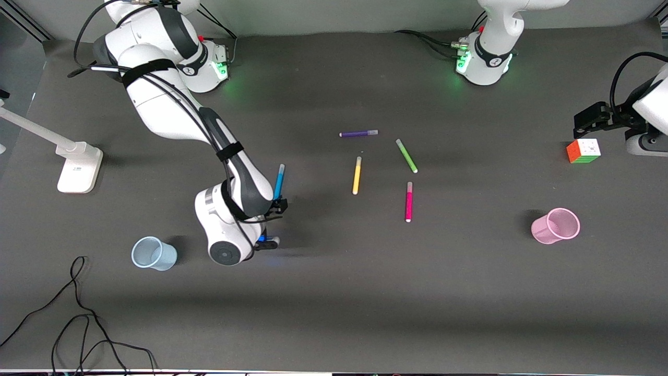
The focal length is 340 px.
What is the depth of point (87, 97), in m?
1.287
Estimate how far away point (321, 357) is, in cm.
94.3
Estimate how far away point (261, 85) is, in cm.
126.8
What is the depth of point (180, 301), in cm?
100.5
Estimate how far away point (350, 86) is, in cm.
123.9
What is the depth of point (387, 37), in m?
1.311
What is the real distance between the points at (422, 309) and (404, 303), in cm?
5.4
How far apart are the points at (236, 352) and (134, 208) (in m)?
0.575
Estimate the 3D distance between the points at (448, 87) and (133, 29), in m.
0.980
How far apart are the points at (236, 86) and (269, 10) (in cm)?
30.1
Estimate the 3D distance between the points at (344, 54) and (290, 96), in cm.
26.9
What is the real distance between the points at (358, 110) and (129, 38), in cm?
71.8
